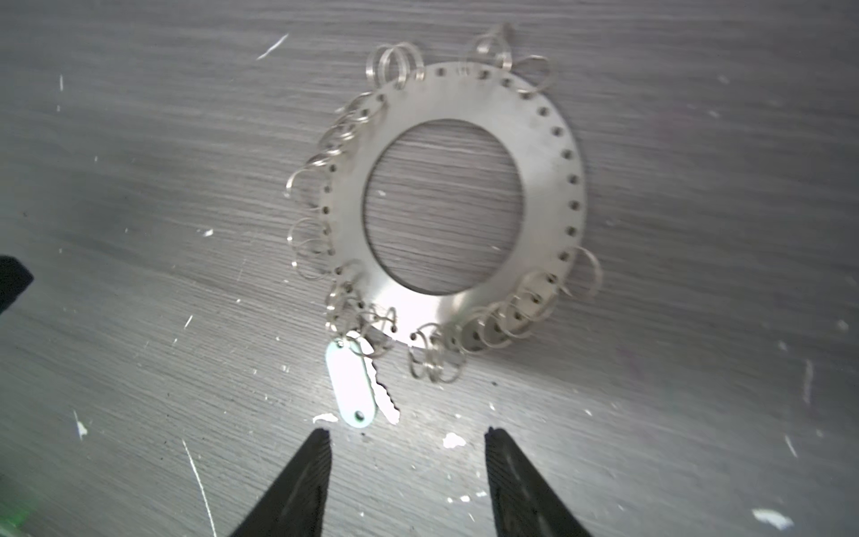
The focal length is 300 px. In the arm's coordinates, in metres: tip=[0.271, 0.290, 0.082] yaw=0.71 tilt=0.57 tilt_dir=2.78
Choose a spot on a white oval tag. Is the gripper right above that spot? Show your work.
White oval tag: pixel (348, 386)
Going straight down, the gripper lands at: (444, 375)
Gap right in the picture ≈ -0.056 m
Gap up in the picture ≈ -0.010 m
Picture right, in the arm's axes = (cos(yaw), sin(yaw)) = (cos(0.71), sin(0.71)) = (0.758, 0.652)
Picture up, in the arm's axes = (-sin(yaw), cos(yaw)) = (-0.652, 0.758)
Move = gap right × picture right + gap up × picture up = -0.056 × (0.758, 0.652) + (-0.010) × (-0.652, 0.758) = (-0.036, -0.044) m
Goal = tip + move = (0.271, 0.290) + (-0.036, -0.044) = (0.235, 0.246) m
Distance to move = √((-0.036)² + (-0.044)²) = 0.057 m
Lined up (within 0.02 m)? 0.057 ≥ 0.02, so no
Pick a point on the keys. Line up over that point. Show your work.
Keys: pixel (384, 395)
Going straight down, the gripper lands at: (444, 375)
Gap right in the picture ≈ -0.035 m
Gap up in the picture ≈ -0.013 m
Picture right, in the arm's axes = (cos(yaw), sin(yaw)) = (cos(0.71), sin(0.71)) = (0.758, 0.652)
Picture up, in the arm's axes = (-sin(yaw), cos(yaw)) = (-0.652, 0.758)
Move = gap right × picture right + gap up × picture up = -0.035 × (0.758, 0.652) + (-0.013) × (-0.652, 0.758) = (-0.018, -0.033) m
Goal = tip + move = (0.271, 0.290) + (-0.018, -0.033) = (0.253, 0.257) m
Distance to move = √((-0.018)² + (-0.033)²) = 0.038 m
Lined up before the move (within 0.02 m)? 0.038 ≥ 0.02, so no
